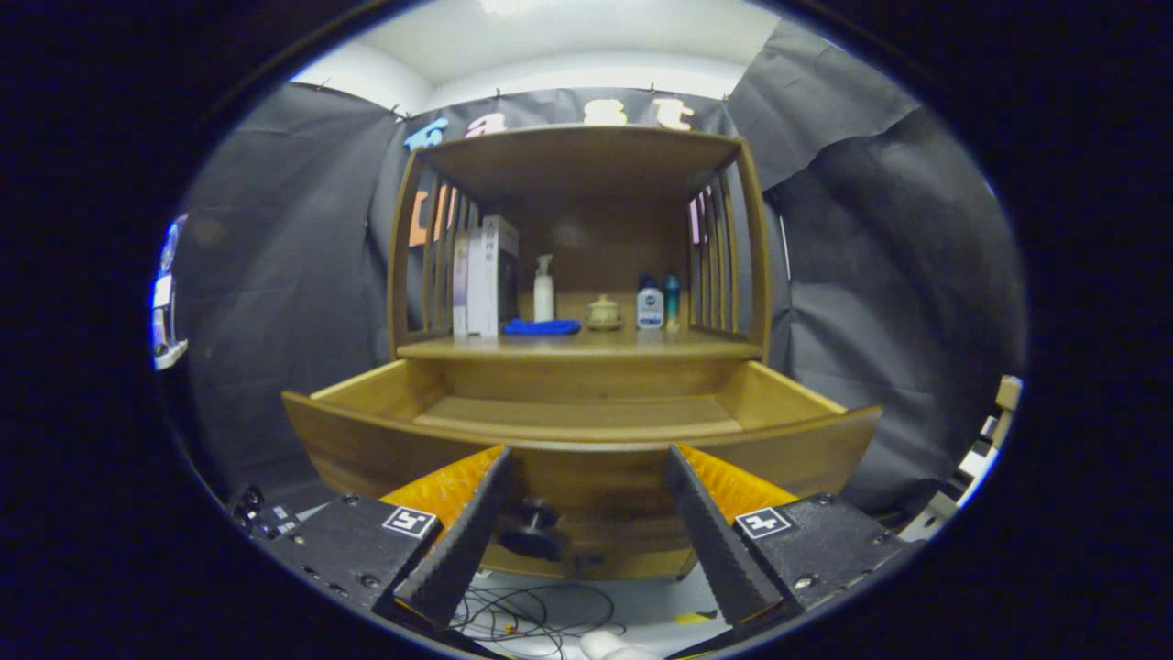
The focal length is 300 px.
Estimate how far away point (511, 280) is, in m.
0.653
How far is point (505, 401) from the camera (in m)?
0.488
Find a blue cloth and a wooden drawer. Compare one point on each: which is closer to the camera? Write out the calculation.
Blue cloth: at (564, 326), depth ≈ 57.7 cm
Wooden drawer: at (588, 418), depth ≈ 42.2 cm
Compare the depths: 42.2 < 57.7
Closer to the camera: wooden drawer
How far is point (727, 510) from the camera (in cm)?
7.8
